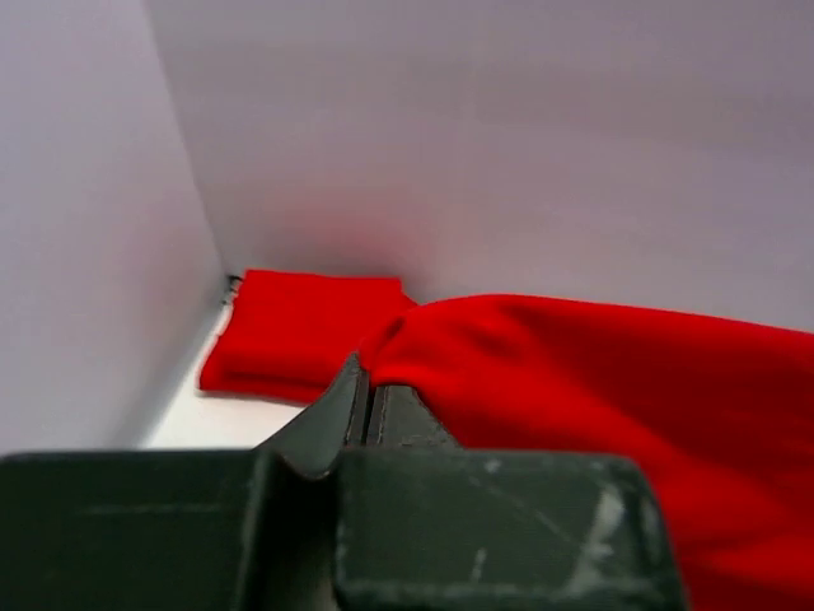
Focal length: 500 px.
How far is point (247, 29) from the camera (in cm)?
56.0
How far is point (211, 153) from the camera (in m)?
0.686
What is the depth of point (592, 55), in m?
0.518
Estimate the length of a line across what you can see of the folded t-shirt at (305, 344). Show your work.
Physical size ≈ 19.2 cm
Opposite edges: (302, 403), (310, 274)
Size in pixels = √((310 − 302)² + (403 − 274)²) = 129 px
